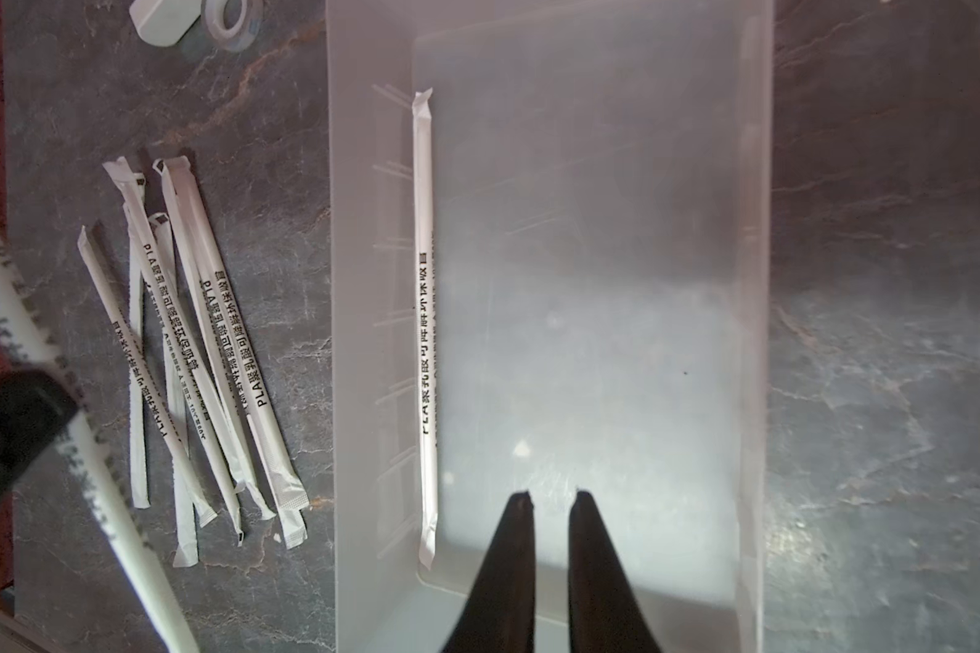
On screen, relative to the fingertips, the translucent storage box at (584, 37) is higher.
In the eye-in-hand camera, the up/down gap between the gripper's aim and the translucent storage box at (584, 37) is 98 millimetres up.
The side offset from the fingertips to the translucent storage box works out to 16 millimetres to the right.
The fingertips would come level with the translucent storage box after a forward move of 161 millimetres.
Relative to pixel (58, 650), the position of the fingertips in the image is higher.
